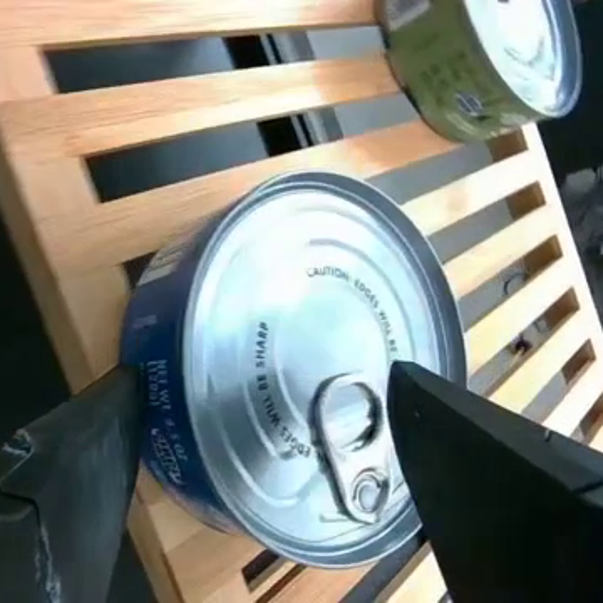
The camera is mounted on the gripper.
- Gripper-to-blue tin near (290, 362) alignment offset, please. Report lengths in cm.
- 0.3 cm to the right / 0.1 cm up
- find the forward offset of the blue tin from the fingertips along the gripper's pointing direction
Report lengths in cm.
- 1.2 cm
